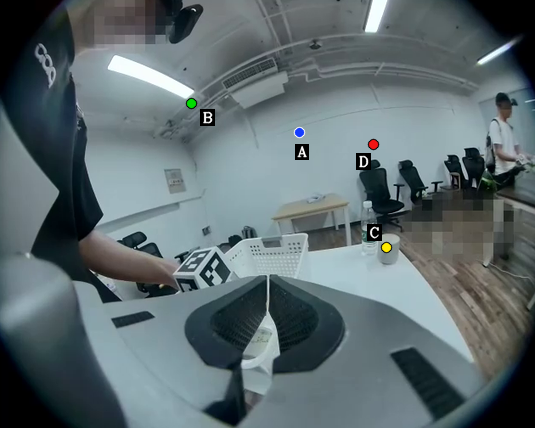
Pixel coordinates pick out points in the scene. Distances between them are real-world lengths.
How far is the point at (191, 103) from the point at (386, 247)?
Estimated: 3.32 m.
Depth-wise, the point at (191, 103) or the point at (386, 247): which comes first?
The point at (386, 247) is closest.
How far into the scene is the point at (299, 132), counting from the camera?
About 2.16 m.
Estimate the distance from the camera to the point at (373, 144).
1.79 m.
